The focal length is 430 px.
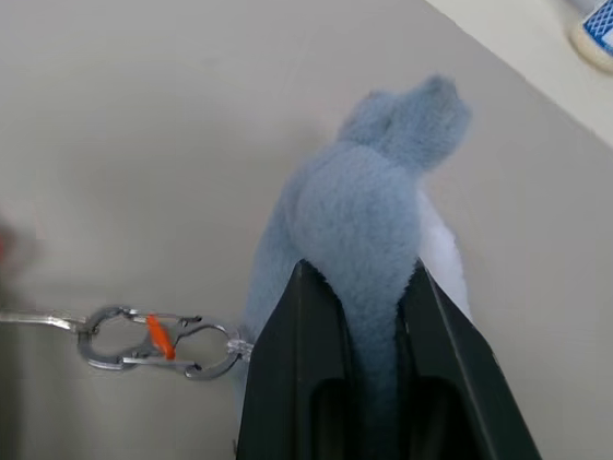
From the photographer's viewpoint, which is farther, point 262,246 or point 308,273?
point 262,246

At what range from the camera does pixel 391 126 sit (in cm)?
8.9

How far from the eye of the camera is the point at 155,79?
0.18 m

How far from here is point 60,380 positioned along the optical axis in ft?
0.37

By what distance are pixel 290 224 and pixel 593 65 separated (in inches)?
17.52

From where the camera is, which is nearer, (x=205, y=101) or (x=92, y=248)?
(x=92, y=248)

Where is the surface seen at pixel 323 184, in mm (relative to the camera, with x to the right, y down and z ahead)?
(3, -8, 80)

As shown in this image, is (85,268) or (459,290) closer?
(459,290)

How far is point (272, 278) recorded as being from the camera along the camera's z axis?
3.90 inches

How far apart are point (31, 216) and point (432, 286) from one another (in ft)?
0.40

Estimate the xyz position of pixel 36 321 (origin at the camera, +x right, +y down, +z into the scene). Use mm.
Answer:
(-73, 25, 117)

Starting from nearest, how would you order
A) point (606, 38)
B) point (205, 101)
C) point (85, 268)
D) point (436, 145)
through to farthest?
point (436, 145)
point (85, 268)
point (205, 101)
point (606, 38)

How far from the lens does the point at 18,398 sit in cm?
10.8

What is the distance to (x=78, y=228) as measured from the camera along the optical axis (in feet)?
0.44

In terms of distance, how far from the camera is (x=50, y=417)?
108 mm

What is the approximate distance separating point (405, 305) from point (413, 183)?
2.4cm

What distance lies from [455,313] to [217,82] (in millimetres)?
157

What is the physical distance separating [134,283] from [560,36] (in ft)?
1.48

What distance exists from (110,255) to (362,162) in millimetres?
91

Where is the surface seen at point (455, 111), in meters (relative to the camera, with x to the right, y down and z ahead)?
(0.030, -0.024, 0.085)

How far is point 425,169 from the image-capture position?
8.6 cm

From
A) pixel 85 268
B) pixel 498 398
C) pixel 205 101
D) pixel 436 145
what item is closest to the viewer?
pixel 498 398

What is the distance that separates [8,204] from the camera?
5.16 inches
